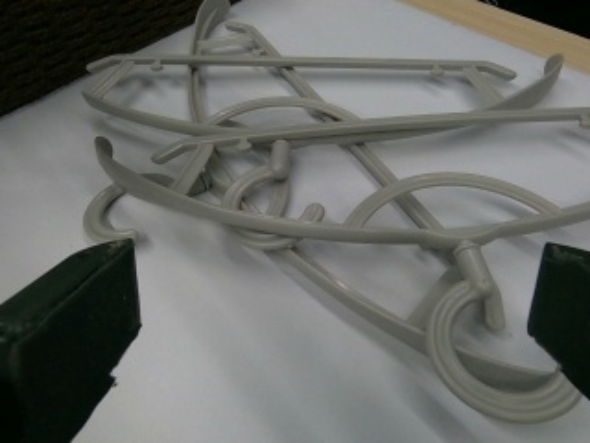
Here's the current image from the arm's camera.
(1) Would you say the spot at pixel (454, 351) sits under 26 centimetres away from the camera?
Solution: Yes
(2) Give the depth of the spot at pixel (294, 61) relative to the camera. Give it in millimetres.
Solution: Estimated at 343 millimetres.
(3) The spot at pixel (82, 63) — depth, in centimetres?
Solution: I'd say 35.1 centimetres.
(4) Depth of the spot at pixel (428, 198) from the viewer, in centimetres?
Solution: The depth is 26.3 centimetres.
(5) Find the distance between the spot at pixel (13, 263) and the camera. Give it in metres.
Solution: Depth: 0.246 metres.
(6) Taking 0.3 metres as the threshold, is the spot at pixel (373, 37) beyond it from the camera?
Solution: Yes
